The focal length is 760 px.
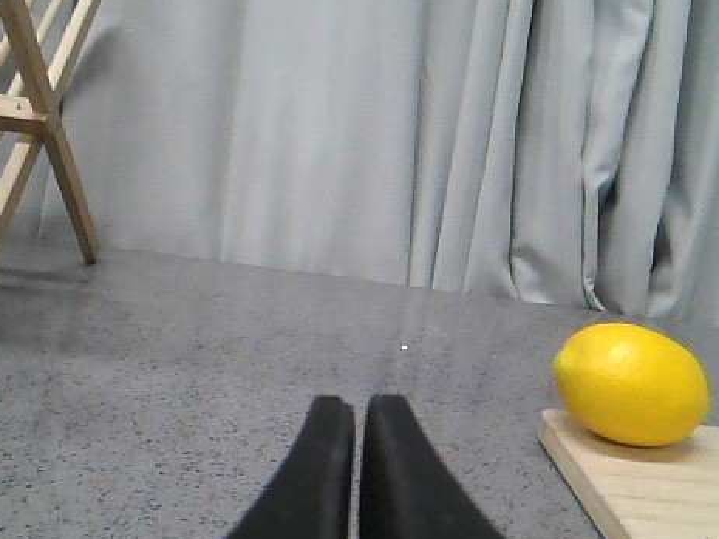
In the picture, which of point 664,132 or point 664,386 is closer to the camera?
point 664,386

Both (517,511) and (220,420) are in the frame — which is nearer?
(517,511)

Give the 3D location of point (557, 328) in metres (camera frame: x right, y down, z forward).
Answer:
(0.183, 0.054, 0.709)

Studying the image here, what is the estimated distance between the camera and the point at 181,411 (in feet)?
1.424

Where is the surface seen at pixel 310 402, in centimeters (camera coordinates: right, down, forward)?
(-3.0, 8.1, 47.1)

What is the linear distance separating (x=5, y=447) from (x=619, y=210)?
60.7 cm

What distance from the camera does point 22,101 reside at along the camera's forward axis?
20.49 inches

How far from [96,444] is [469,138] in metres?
0.485

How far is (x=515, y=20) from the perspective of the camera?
2.345 ft

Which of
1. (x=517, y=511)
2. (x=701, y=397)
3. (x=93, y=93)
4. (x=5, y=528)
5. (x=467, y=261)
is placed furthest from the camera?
(x=467, y=261)

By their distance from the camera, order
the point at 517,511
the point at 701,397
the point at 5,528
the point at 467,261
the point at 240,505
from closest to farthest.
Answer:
the point at 5,528 → the point at 240,505 → the point at 517,511 → the point at 701,397 → the point at 467,261

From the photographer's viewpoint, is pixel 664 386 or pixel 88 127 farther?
pixel 88 127

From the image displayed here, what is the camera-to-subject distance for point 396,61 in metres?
0.737

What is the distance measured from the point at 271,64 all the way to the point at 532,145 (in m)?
0.277

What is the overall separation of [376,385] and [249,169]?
0.347 meters

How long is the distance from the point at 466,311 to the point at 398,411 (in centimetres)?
62.5

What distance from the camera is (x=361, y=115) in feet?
2.448

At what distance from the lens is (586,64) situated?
2.367 ft

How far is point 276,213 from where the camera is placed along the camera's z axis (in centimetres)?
78.5

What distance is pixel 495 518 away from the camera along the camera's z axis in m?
0.369

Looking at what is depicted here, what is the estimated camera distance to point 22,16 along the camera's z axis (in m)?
0.446

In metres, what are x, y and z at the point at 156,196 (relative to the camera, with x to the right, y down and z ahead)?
(-0.204, -0.073, 0.766)

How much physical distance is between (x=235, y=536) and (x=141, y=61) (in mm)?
714
